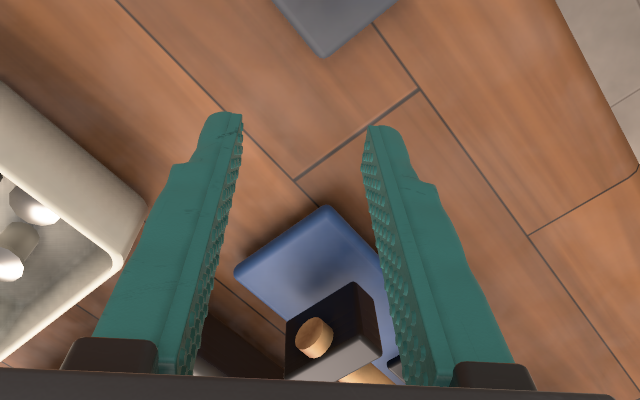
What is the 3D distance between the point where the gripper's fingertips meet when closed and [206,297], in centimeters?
7.9

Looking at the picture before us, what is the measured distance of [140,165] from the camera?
287 millimetres

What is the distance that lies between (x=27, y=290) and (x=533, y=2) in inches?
13.74

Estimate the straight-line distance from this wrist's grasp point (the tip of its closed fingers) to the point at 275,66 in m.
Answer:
0.11

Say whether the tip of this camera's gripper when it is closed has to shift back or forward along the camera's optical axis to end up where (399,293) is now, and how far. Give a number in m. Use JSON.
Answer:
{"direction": "back", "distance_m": 0.060}

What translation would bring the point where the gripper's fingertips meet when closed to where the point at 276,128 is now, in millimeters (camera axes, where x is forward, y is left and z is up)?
(110, 19, 20)

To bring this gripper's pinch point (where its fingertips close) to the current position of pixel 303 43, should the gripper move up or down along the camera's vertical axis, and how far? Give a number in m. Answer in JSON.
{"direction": "up", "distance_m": 0.060}

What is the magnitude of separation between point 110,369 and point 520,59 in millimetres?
254

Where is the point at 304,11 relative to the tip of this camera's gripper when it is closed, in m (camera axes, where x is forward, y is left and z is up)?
(0.060, 0.002, 0.067)

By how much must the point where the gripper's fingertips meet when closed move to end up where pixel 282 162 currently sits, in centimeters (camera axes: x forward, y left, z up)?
(12.2, 1.6, 0.2)

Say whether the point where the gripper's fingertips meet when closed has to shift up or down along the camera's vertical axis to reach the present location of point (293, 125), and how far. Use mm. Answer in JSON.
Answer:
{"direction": "up", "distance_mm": 22}

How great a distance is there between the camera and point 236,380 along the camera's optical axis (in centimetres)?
6.2

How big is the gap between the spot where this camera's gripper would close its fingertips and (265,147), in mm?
120

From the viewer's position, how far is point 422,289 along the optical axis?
9.6 centimetres

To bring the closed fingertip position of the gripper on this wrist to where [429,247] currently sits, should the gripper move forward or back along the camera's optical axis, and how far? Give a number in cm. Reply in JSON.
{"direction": "back", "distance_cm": 6.0}

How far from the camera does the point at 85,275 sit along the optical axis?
0.28m

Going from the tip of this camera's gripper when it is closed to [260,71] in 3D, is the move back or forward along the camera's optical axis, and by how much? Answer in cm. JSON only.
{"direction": "forward", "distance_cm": 9.3}

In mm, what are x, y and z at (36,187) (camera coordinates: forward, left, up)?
(233, 134, 6)

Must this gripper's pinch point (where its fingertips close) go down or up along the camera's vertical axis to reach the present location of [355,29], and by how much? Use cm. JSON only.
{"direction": "up", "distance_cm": 6.1}

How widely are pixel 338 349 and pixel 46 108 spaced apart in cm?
20.4
